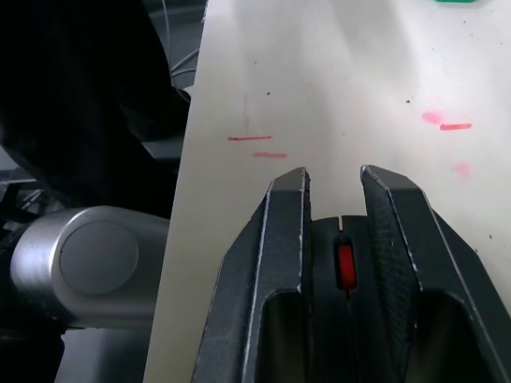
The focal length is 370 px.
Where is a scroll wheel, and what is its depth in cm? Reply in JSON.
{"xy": [345, 265], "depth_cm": 9.2}
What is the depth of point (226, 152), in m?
0.17
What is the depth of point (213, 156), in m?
0.17
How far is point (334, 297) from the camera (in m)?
0.09
